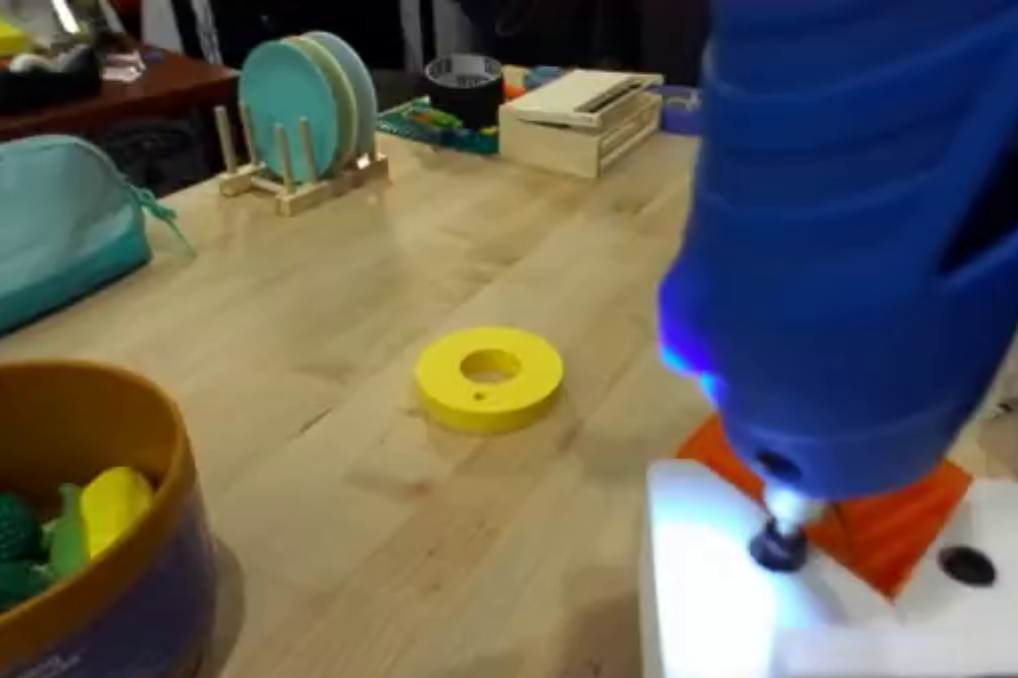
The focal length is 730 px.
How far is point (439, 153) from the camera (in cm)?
77.0
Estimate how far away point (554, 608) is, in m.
0.328
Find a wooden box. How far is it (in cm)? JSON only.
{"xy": [588, 117], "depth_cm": 71.4}
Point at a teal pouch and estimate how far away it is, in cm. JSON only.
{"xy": [61, 204], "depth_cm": 48.4}
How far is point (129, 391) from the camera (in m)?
0.289
